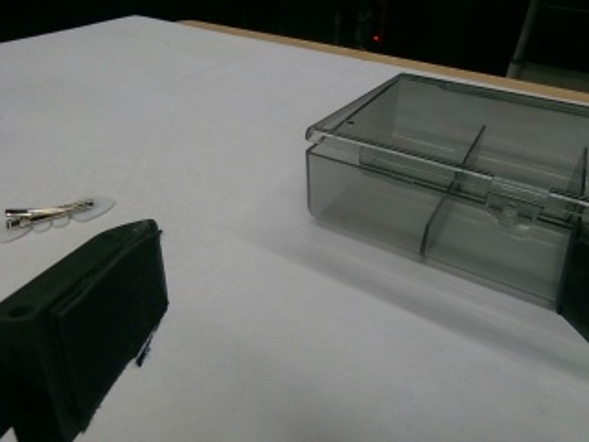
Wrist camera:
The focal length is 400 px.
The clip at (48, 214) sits 0.23 metres from the camera.
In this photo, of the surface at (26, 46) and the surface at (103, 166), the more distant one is the surface at (26, 46).
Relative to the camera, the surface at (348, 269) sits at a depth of 0.18 metres.
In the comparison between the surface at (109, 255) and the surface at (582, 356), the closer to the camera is the surface at (109, 255).
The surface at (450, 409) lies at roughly 0.13 metres from the camera.
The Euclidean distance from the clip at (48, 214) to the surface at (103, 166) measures 0.05 metres.
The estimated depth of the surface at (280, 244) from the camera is 0.20 metres.
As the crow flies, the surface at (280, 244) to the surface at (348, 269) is 0.04 metres.
